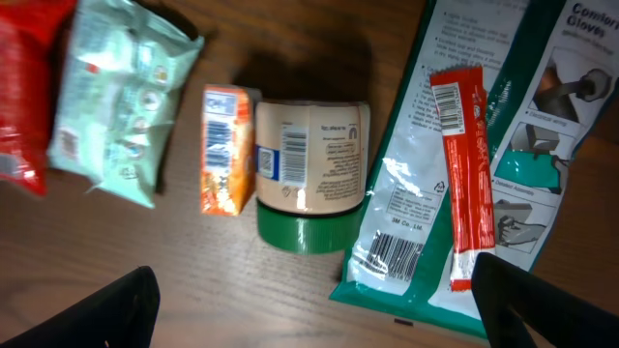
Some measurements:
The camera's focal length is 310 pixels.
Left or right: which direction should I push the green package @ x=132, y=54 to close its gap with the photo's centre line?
right
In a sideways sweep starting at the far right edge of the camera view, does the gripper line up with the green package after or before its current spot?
after
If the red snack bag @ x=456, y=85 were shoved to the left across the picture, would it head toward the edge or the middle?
the middle
